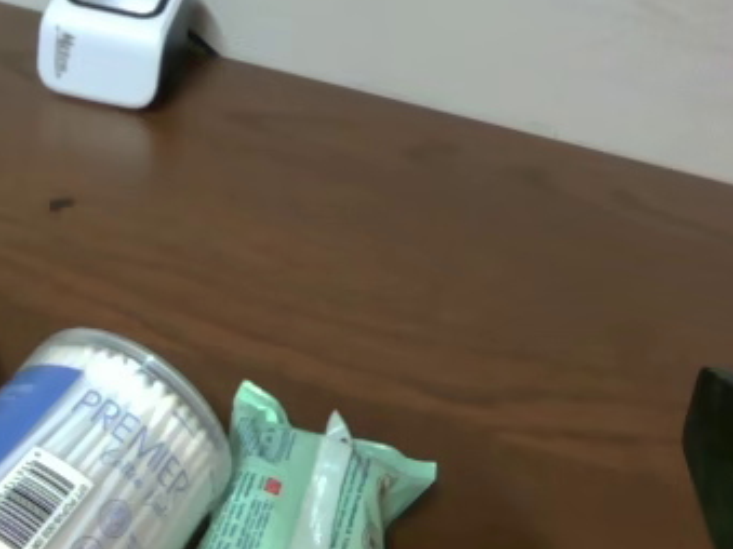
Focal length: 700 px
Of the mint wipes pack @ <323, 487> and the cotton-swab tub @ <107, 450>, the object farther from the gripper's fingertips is the mint wipes pack.
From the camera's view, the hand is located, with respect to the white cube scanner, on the right.
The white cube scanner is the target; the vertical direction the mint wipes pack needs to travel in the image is up.
